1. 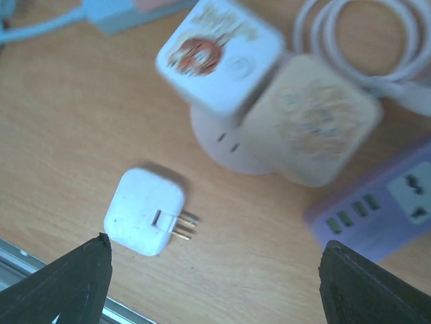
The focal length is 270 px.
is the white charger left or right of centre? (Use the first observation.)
left
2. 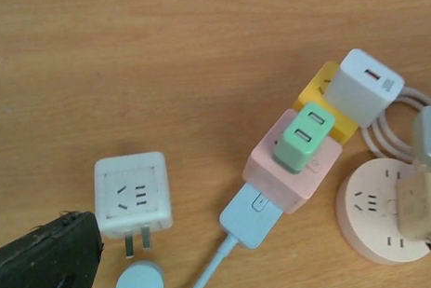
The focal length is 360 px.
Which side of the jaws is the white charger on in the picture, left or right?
right
